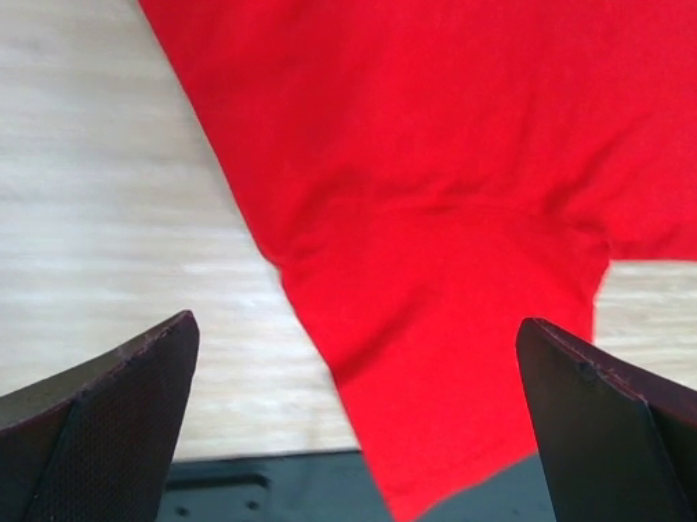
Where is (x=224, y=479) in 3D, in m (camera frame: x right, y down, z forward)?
(-0.074, 0.131, 0.328)

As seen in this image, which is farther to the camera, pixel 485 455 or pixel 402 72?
pixel 485 455

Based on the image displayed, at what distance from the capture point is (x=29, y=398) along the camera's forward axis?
3.55 inches

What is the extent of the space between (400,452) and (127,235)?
0.211 metres

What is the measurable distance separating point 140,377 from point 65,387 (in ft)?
0.058

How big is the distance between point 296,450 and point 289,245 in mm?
134

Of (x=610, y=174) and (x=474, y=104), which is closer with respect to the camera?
(x=474, y=104)

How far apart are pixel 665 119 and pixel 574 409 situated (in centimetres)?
27.9

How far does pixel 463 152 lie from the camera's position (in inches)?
11.68

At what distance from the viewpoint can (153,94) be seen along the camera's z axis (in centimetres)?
26.0

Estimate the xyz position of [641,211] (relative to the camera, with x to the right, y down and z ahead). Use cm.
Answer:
(18.4, -3.1, 33.1)

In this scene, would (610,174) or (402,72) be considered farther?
(610,174)

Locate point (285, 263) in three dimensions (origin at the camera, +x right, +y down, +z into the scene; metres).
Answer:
(-0.034, 0.001, 0.294)

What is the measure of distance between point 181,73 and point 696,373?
1.306 feet

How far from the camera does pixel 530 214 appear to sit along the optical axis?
31.7 cm

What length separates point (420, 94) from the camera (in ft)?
0.925

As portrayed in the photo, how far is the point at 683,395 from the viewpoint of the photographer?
87 millimetres

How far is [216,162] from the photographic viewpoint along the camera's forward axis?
274 mm

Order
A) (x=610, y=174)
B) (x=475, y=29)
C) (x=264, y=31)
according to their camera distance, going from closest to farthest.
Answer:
(x=264, y=31) → (x=475, y=29) → (x=610, y=174)

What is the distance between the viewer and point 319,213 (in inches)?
11.40

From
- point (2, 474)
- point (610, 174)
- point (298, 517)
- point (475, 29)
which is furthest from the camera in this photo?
point (298, 517)

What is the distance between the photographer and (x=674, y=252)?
13.66 inches

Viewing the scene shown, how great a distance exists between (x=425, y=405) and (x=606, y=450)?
0.838 feet
